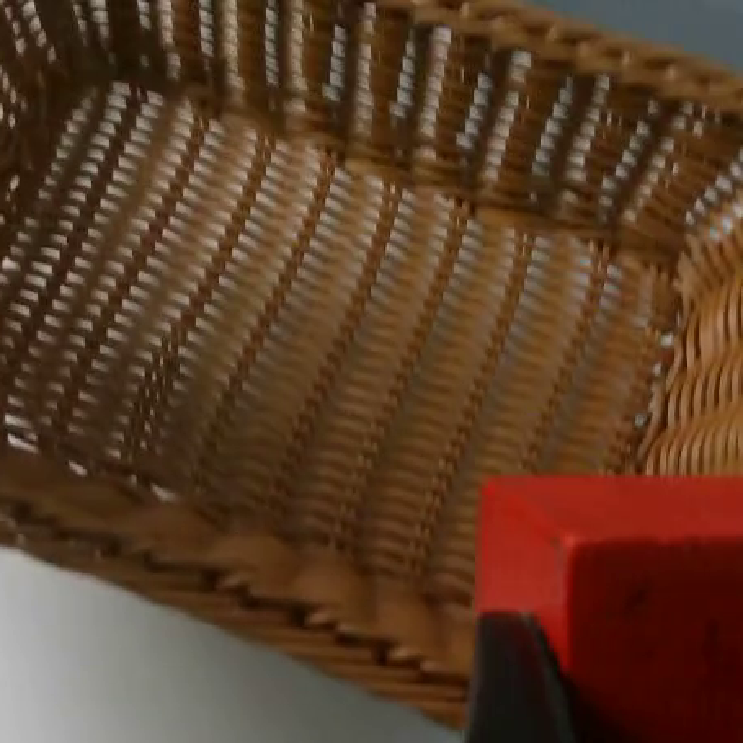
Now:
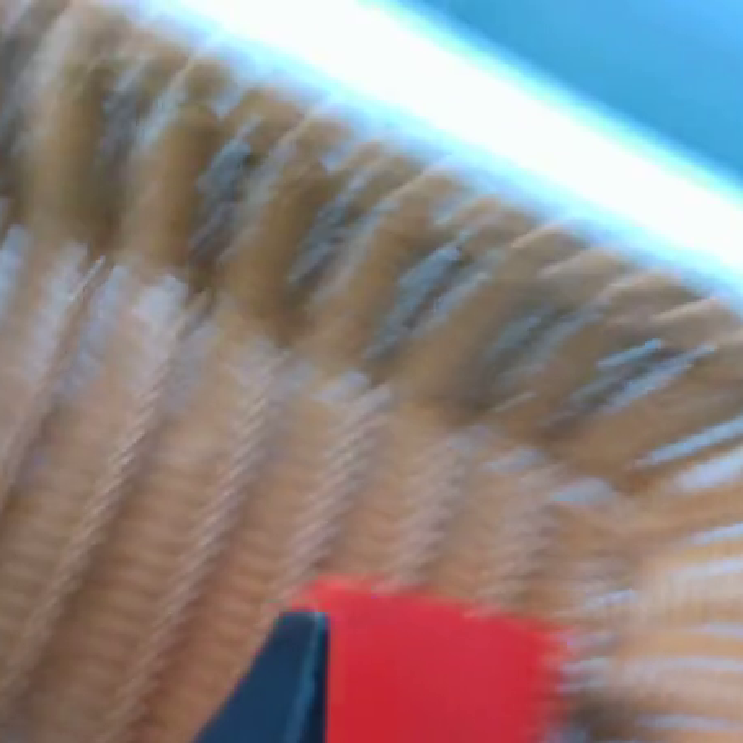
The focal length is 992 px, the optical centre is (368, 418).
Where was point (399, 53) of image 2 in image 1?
hidden
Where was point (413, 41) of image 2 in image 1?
hidden
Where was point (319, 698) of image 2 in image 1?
on the gripper
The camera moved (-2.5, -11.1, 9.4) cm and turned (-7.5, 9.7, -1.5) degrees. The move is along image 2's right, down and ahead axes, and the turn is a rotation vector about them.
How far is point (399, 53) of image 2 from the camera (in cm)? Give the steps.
Match in image 1: hidden, so can't triangulate
Depth ≈ 36.8 cm
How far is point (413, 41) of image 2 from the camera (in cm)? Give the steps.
Match in image 1: hidden, so can't triangulate
Depth ≈ 37.1 cm
